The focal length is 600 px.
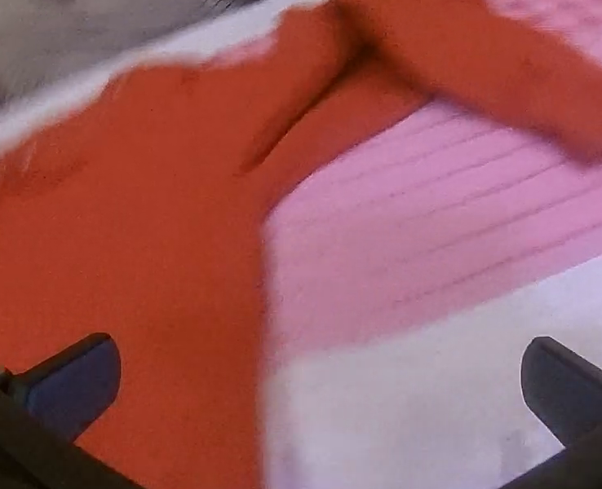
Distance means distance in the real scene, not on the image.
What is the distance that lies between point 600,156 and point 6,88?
1.614 feet

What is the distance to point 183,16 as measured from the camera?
48.6 centimetres

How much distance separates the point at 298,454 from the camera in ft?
0.694

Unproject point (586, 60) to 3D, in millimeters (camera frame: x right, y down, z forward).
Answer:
(158, -99, 296)

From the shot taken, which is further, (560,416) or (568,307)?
(568,307)

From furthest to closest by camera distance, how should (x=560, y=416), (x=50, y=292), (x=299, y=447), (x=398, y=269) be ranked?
(x=50, y=292) > (x=398, y=269) > (x=299, y=447) > (x=560, y=416)

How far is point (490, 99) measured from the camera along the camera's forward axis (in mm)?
295

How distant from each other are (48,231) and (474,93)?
0.845 feet

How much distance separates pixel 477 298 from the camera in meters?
0.234

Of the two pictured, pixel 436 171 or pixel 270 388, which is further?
pixel 436 171

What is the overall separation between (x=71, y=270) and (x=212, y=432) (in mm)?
140

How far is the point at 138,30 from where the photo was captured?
1.603ft

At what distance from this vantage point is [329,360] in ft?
0.778

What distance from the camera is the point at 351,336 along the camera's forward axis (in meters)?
0.242

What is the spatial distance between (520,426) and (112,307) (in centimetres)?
19.6

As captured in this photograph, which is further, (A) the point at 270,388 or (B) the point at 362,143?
(B) the point at 362,143

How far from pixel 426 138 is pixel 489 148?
3.5 cm

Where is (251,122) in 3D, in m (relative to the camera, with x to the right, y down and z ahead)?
(-0.028, -0.068, 0.336)

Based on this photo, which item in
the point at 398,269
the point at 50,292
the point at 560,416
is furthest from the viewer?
the point at 50,292

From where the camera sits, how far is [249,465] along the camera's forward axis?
0.212 meters

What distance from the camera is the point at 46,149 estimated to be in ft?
1.379

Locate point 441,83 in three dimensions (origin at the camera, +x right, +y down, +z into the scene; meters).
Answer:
(0.073, -0.084, 0.303)

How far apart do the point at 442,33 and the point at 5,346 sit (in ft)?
0.964
